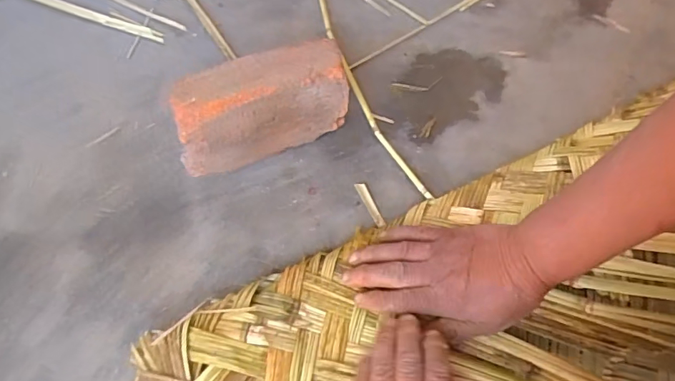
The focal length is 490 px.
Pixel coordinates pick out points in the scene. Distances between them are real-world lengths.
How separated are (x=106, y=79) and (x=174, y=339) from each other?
0.968 ft

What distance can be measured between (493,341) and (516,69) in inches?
12.63

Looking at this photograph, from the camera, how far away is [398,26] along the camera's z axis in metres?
0.587

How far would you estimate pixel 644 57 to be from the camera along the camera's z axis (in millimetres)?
579

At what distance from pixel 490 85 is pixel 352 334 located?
1.059 ft

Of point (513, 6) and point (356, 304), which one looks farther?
point (513, 6)

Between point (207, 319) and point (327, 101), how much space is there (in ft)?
0.723

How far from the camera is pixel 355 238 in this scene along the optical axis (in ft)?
1.502

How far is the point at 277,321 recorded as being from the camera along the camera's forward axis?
0.412 m

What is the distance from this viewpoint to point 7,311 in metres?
0.422

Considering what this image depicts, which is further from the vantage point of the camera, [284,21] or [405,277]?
[284,21]

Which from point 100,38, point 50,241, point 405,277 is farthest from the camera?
point 100,38

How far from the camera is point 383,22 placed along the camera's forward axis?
0.587 metres

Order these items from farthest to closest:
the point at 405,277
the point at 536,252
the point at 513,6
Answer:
the point at 513,6 → the point at 405,277 → the point at 536,252

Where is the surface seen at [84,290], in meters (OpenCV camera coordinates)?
(-0.227, 0.090, 0.436)

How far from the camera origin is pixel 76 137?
1.628 feet

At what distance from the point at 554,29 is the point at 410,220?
0.329m

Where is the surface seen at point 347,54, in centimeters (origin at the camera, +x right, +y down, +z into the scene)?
(1.2, -15.6, 55.7)

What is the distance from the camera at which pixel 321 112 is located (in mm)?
464

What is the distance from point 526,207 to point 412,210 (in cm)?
10.5

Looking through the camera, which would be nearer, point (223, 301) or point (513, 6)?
point (223, 301)

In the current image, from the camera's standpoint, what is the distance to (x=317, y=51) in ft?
1.394

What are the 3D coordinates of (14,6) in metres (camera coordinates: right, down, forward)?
(-0.371, -0.211, 0.558)
